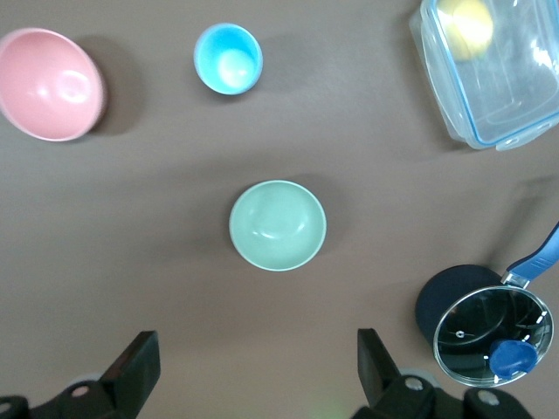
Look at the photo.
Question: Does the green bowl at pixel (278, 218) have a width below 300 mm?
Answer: Yes

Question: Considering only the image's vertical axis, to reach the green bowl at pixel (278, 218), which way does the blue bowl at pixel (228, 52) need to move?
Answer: Down

